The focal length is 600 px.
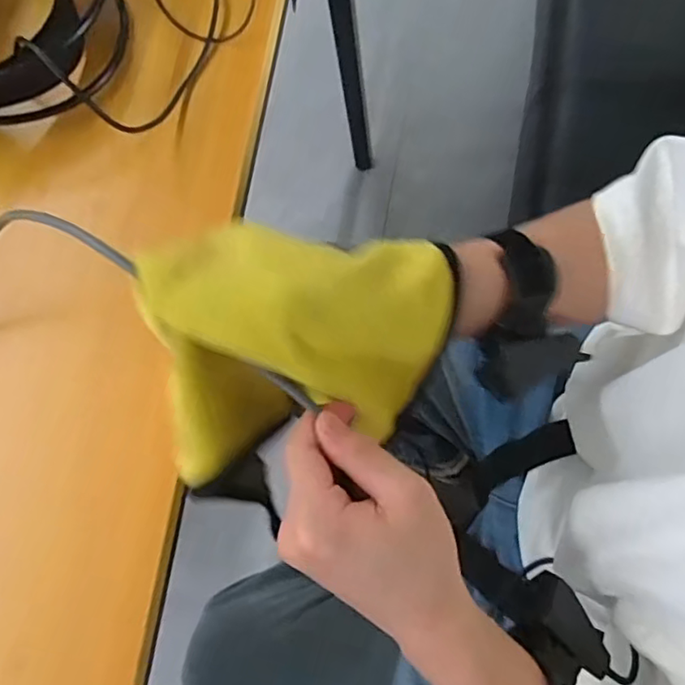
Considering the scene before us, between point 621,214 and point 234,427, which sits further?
point 621,214

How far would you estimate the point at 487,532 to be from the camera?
1.825 feet

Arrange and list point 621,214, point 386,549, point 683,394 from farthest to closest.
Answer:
1. point 621,214
2. point 683,394
3. point 386,549

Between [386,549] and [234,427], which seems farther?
[234,427]

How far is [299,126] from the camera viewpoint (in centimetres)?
111.8

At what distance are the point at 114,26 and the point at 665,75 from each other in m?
0.94

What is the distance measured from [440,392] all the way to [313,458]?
1.114 feet

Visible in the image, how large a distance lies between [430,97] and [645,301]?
976 millimetres

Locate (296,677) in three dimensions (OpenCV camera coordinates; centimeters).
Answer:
(-3.9, 30.7, 54.5)

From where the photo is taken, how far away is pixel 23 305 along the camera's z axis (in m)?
0.45

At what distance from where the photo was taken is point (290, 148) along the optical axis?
3.712 feet

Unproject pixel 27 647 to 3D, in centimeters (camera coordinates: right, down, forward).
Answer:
(-20.6, 20.2, 40.9)

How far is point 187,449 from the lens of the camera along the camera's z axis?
11.79 inches

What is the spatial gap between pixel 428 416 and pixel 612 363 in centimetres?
24.2

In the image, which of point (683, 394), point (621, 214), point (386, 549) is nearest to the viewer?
point (386, 549)

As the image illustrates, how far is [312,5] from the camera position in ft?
3.21

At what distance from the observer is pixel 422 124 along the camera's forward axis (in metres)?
1.23

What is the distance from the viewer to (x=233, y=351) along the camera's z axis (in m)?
0.29

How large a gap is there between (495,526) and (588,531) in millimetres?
193

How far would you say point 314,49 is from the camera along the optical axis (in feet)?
3.39

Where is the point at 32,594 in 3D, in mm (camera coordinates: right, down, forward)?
(-209, 173, 424)

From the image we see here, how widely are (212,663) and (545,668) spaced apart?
33.8 centimetres
